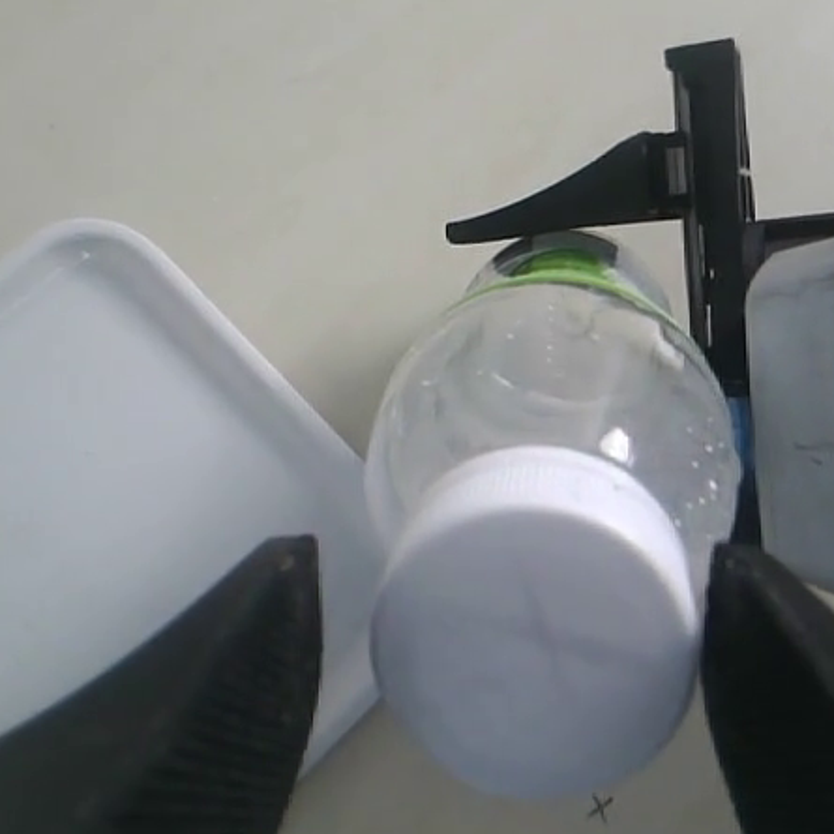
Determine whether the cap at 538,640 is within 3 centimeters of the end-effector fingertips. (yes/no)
yes
